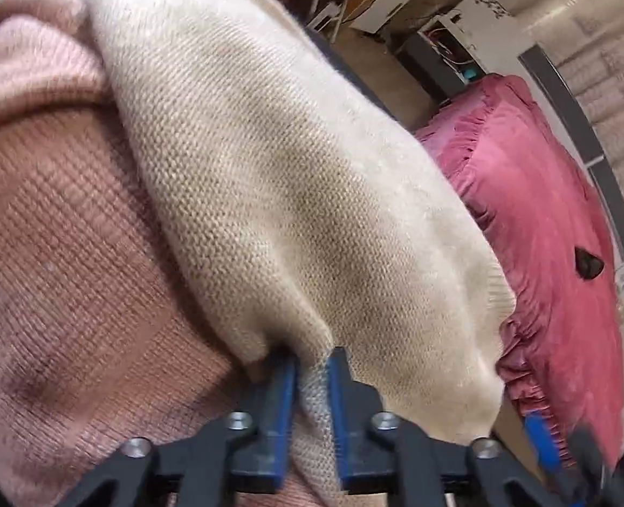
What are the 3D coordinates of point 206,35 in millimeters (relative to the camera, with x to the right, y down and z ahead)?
(-37, -78, 96)

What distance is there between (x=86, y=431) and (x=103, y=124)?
0.09m

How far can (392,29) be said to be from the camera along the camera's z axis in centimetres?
167.7

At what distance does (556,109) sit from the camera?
5.395 feet

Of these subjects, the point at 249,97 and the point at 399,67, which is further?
the point at 399,67

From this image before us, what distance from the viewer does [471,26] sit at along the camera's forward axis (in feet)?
5.39

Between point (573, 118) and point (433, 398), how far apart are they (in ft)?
8.10

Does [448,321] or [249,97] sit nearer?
[249,97]

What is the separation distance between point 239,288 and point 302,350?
0.03 meters

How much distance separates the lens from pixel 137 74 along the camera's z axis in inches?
3.19

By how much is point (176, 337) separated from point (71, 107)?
81 millimetres

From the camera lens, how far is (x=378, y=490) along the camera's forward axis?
0.210 ft

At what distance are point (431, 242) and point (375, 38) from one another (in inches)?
80.70

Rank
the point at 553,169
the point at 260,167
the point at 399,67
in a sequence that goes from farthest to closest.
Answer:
1. the point at 399,67
2. the point at 553,169
3. the point at 260,167

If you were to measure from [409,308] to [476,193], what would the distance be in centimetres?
51.2

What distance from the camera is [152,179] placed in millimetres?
86

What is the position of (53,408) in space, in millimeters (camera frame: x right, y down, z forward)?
(-77, 45, 68)

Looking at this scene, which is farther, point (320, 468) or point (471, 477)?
point (320, 468)

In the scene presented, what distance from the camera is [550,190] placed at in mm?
772

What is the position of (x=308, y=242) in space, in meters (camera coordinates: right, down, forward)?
(-0.001, -0.004, 0.118)

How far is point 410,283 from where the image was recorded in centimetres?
13.2

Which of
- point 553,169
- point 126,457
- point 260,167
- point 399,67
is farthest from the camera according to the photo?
point 399,67

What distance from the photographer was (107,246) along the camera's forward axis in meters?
0.08
